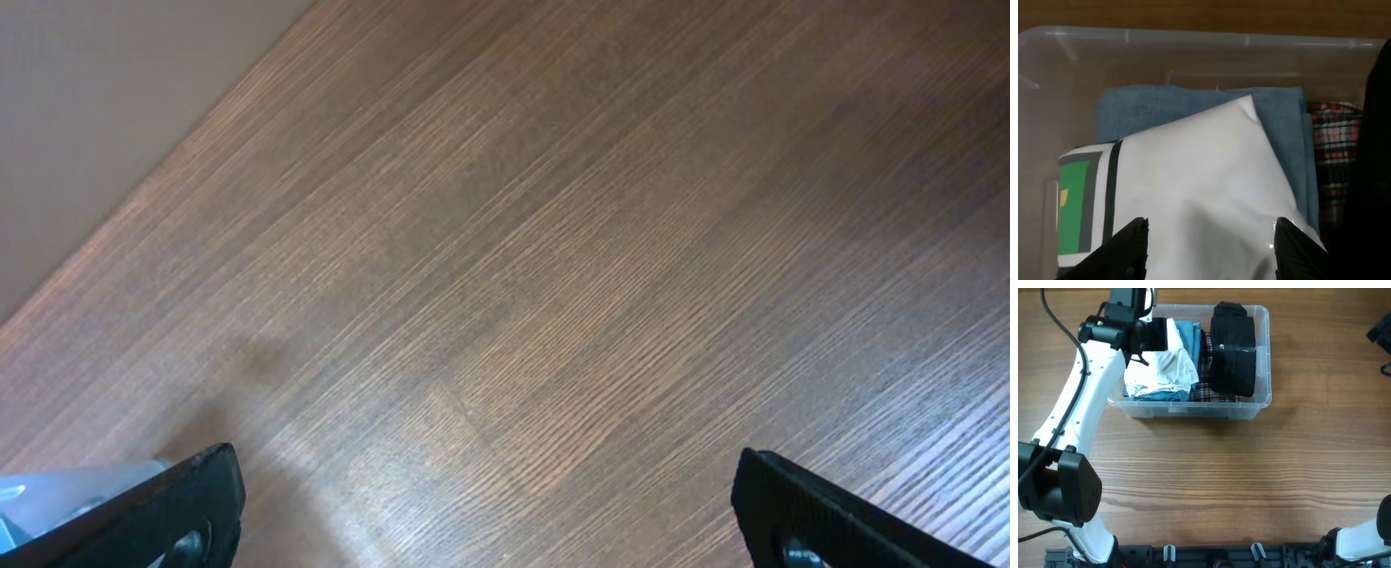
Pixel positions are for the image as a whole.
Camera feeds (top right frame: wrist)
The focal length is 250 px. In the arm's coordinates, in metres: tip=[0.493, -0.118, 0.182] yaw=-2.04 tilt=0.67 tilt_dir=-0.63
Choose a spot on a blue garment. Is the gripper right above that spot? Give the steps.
Blue garment: pixel (1159, 109)
Going straight down, the gripper lands at: (1200, 217)
Offset right in the image ~ -0.029 m
Offset up in the image ~ 0.070 m
Image right, in the arm's axes = (cos(yaw), sin(yaw)) = (cos(-2.04), sin(-2.04)) = (-0.452, -0.892)
Image up, in the arm's axes = (-sin(yaw), cos(yaw)) = (0.892, -0.452)
Move = offset right * image right + offset up * image up = -0.029 * (-0.452, -0.892) + 0.070 * (0.892, -0.452) = (0.076, -0.006) m
Target = tip + move = (0.493, -0.118) + (0.076, -0.006) = (0.569, -0.124) m
Distance to move = sqrt(0.076**2 + (-0.006)**2) = 0.076 m
Lined up (within 0.02 m)? 0.076 >= 0.02, so no
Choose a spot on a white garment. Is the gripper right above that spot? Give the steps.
White garment: pixel (1198, 171)
Going straight down, the gripper lands at: (1200, 217)
Offset right in the image ~ -0.002 m
Offset up in the image ~ 0.026 m
Image right, in the arm's axes = (cos(yaw), sin(yaw)) = (cos(-2.04), sin(-2.04)) = (-0.452, -0.892)
Image up, in the arm's axes = (-sin(yaw), cos(yaw)) = (0.892, -0.452)
Move = offset right * image right + offset up * image up = -0.002 * (-0.452, -0.892) + 0.026 * (0.892, -0.452) = (0.024, -0.010) m
Target = tip + move = (0.493, -0.118) + (0.024, -0.010) = (0.517, -0.128) m
Distance to move = sqrt(0.024**2 + (-0.010)**2) = 0.026 m
Lined up (within 0.02 m)? 0.026 >= 0.02, so no
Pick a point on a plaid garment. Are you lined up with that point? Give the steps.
Plaid garment: pixel (1333, 148)
Going straight down, the gripper lands at: (1200, 217)
Offset right in the image ~ 0.129 m
Offset up in the image ~ 0.057 m
Image right, in the arm's axes = (cos(yaw), sin(yaw)) = (cos(-2.04), sin(-2.04)) = (-0.452, -0.892)
Image up, in the arm's axes = (-sin(yaw), cos(yaw)) = (0.892, -0.452)
Move = offset right * image right + offset up * image up = 0.129 * (-0.452, -0.892) + 0.057 * (0.892, -0.452) = (-0.007, -0.141) m
Target = tip + move = (0.493, -0.118) + (-0.007, -0.141) = (0.486, -0.259) m
Distance to move = sqrt((-0.007)**2 + (-0.141)**2) = 0.141 m
Lined up (within 0.02 m)? 0.141 >= 0.02, so no
